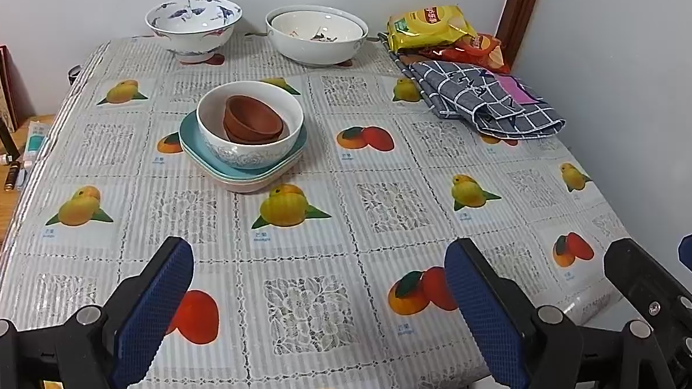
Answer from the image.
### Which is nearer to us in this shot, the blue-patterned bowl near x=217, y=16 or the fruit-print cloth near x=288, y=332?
The fruit-print cloth

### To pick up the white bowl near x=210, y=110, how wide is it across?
0.122 m

